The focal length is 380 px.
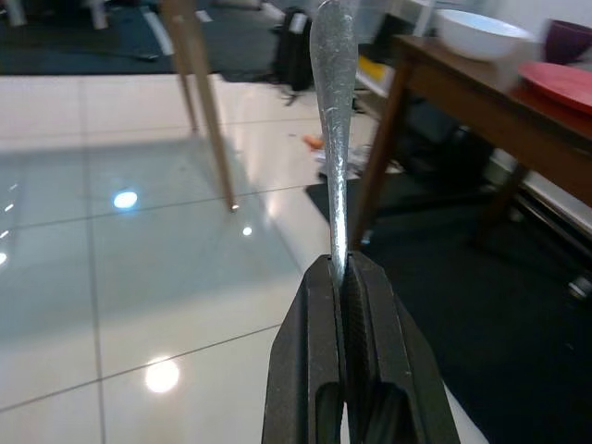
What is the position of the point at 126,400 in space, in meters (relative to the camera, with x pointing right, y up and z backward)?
(-0.351, -0.386, -0.773)

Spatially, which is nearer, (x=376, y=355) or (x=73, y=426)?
(x=376, y=355)

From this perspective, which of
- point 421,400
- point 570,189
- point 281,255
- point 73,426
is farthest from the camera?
point 281,255

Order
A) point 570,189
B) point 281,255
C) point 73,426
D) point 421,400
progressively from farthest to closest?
1. point 281,255
2. point 73,426
3. point 570,189
4. point 421,400

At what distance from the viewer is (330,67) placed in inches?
4.49

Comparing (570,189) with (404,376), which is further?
(570,189)

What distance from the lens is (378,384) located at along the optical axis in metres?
0.066

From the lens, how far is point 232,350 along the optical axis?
884mm

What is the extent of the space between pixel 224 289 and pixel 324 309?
0.977m

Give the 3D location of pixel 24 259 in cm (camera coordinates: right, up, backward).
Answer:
(-72.9, -12.0, -100.5)

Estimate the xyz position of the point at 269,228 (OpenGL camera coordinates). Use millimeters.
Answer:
(-86, -45, -1243)

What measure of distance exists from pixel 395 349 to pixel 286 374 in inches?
0.83

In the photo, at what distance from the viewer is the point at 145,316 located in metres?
0.921

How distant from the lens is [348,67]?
0.116 meters

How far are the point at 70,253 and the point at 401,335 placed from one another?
3.834 ft

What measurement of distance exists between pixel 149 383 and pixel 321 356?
2.851ft

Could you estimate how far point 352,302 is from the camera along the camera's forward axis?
85 mm

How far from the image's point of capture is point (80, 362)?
2.692 ft

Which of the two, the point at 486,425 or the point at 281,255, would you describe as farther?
the point at 281,255

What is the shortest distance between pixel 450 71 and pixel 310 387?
698 millimetres

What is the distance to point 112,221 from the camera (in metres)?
1.163

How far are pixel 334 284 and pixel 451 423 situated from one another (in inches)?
1.38

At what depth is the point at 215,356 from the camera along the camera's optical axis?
868mm
